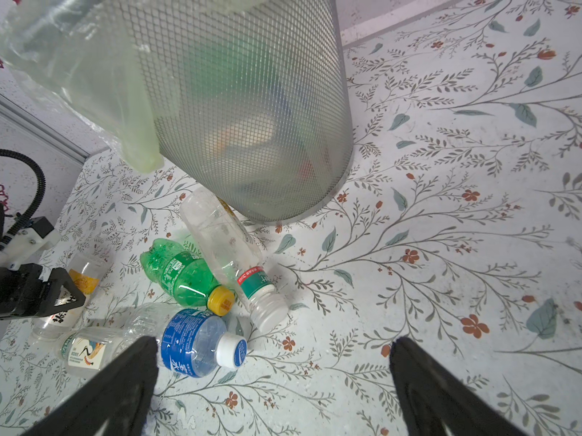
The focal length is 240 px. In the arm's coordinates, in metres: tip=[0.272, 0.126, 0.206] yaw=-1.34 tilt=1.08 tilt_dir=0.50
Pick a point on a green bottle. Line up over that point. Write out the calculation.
Green bottle: pixel (172, 265)
Spot straight below the gripper: (359, 362)
Gap right in the picture ≈ -0.208 m
Gap up in the picture ≈ 0.105 m
Picture right, in the arm's axes = (cos(yaw), sin(yaw)) = (cos(-1.34), sin(-1.34)) = (0.229, -0.973)
Picture up, in the arm's axes = (-sin(yaw), cos(yaw)) = (0.973, 0.229)
Move = gap right × picture right + gap up × picture up = -0.208 × (0.229, -0.973) + 0.105 × (0.973, 0.229) = (0.055, 0.226) m
Goal = tip + move = (0.272, 0.126) + (0.055, 0.226) = (0.327, 0.352) m
Length of the move = √(0.055² + 0.226²) = 0.233 m
Lined up before moving (within 0.02 m)? 0.233 ≥ 0.02, so no
